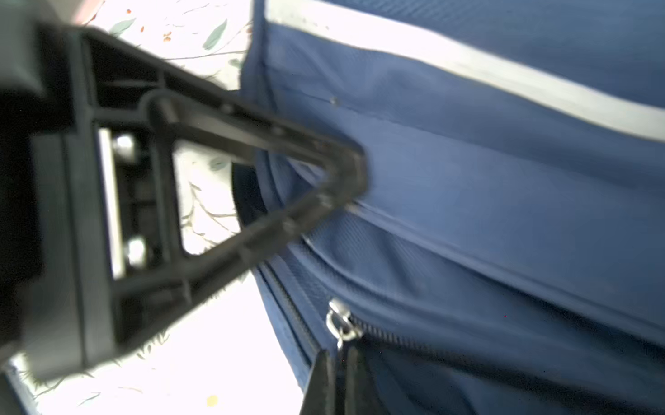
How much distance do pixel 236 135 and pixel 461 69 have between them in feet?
0.231

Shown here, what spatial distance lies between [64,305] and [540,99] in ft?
0.413

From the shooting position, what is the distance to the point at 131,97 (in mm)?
78

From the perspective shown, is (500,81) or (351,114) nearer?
(500,81)

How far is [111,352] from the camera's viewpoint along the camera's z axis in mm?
67

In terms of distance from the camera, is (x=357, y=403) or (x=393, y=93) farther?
(x=393, y=93)

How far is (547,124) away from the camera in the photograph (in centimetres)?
8.3

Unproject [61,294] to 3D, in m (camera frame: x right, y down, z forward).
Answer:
(-0.057, 0.017, 0.067)

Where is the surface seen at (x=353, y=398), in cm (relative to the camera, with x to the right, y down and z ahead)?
(0.5, 4.2, 7.4)

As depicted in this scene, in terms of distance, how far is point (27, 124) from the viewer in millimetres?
67

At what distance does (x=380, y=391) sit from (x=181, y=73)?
0.391 feet

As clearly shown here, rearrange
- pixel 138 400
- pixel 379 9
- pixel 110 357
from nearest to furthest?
pixel 110 357 → pixel 379 9 → pixel 138 400

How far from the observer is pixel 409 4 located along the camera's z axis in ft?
0.279

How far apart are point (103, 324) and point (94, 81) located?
5.1 cm

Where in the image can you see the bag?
[535, 212]

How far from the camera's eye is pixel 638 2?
2.93 inches

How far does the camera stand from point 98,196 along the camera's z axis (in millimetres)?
69

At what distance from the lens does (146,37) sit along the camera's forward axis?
0.271 m
